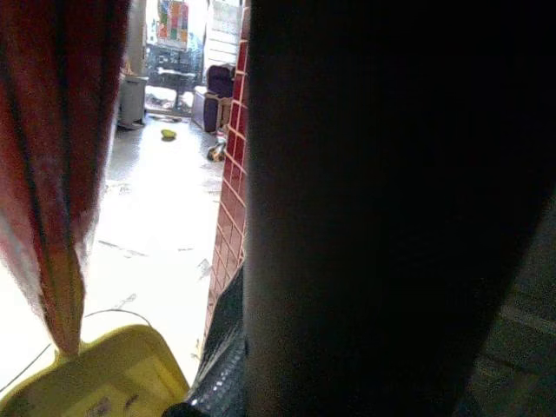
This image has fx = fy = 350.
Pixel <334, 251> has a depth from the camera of 0.07m.
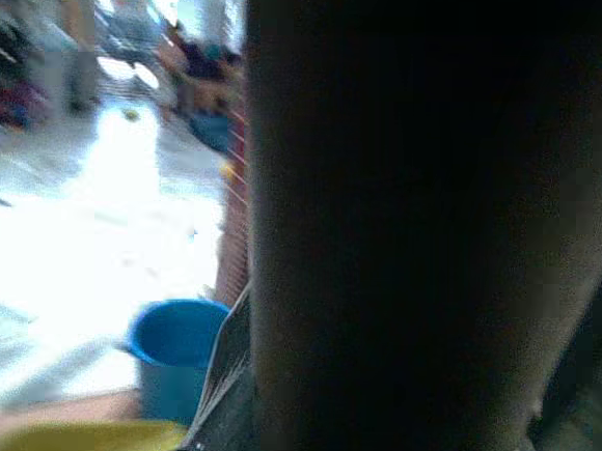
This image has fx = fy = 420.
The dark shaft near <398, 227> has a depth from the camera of 0.06m.
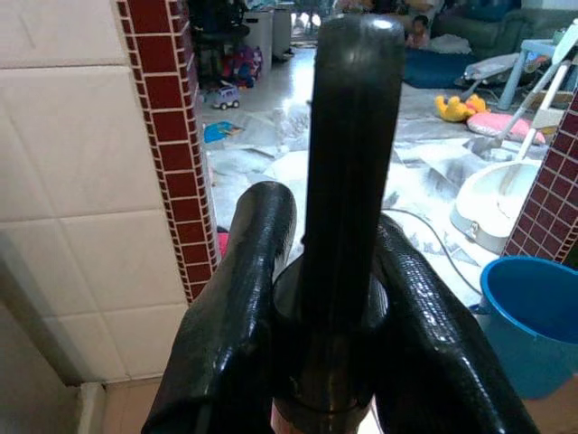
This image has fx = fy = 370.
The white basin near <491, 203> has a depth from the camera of 1.40m.
